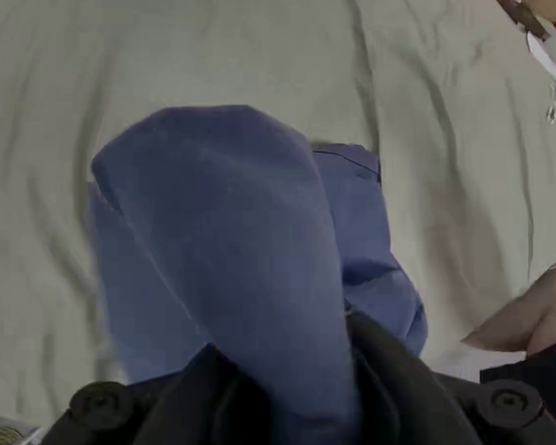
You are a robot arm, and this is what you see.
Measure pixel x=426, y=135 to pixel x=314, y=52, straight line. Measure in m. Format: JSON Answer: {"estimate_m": 0.133}
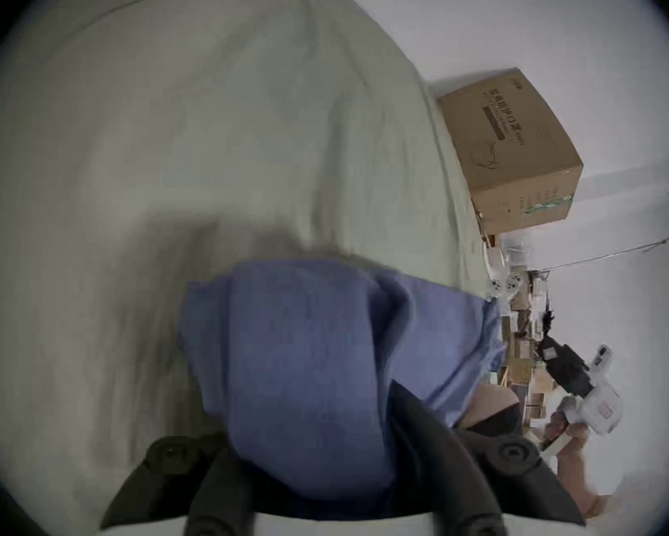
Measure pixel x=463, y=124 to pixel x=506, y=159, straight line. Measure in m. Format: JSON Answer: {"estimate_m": 0.289}
